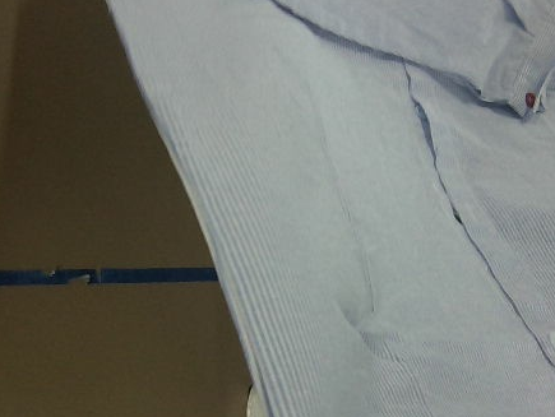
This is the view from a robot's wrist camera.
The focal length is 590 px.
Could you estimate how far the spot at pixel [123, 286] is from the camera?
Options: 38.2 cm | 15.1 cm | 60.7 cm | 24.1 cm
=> 38.2 cm
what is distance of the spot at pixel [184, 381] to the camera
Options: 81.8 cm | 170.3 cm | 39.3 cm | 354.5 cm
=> 39.3 cm
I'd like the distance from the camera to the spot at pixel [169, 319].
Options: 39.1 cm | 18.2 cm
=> 39.1 cm
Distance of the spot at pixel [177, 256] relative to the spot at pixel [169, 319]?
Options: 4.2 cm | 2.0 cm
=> 4.2 cm
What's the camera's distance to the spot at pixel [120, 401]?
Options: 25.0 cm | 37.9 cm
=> 37.9 cm
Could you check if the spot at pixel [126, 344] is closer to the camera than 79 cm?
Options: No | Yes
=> Yes
